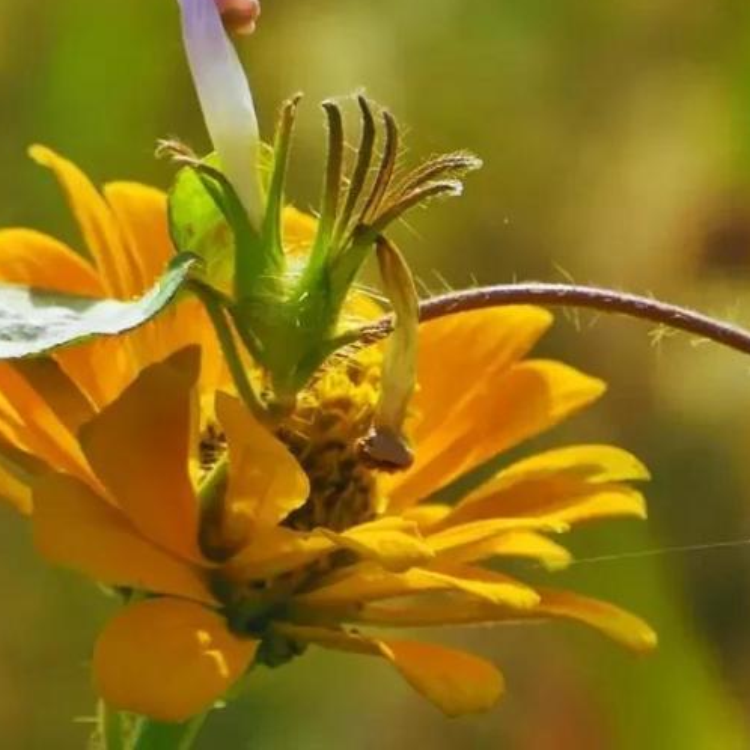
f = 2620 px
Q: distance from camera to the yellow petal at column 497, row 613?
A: 0.184 metres
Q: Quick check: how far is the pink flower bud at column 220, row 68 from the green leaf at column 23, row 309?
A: 0.024 metres
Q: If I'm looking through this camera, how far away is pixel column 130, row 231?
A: 0.208 metres
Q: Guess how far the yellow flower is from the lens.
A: 0.180 metres
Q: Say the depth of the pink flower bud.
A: 0.187 metres
